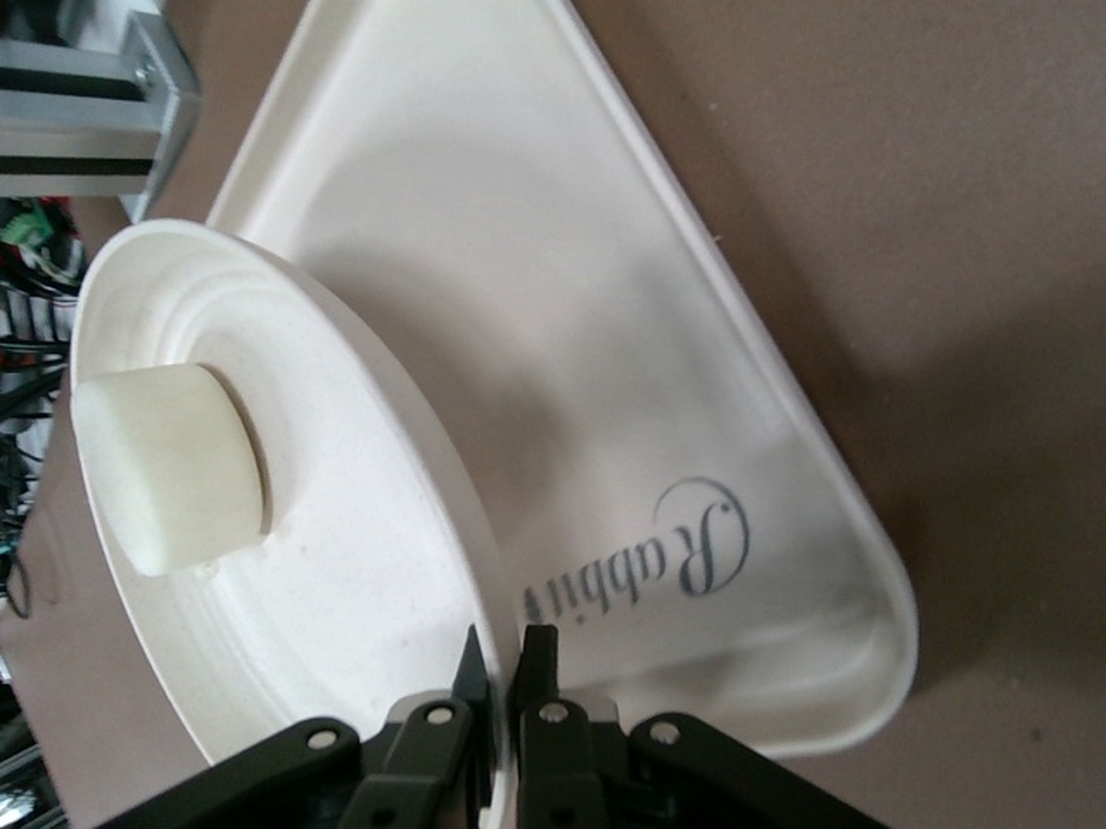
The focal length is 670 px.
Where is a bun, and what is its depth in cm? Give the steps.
Location: (170, 465)
Edge pixels: (143, 367), (197, 564)
Apparent size = √((197 − 143)² + (564 − 367)²) = 204 px
True size ≈ 6.5 cm
Depth = focal length × true size / apparent size = 670 × 6.5 / 204 = 21.3 cm
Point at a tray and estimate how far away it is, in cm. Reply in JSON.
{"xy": [692, 399], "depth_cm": 15.6}
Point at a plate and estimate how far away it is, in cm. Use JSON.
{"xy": [346, 570], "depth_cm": 21.4}
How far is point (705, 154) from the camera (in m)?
0.14
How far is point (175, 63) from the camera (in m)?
0.26
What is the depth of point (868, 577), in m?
0.14
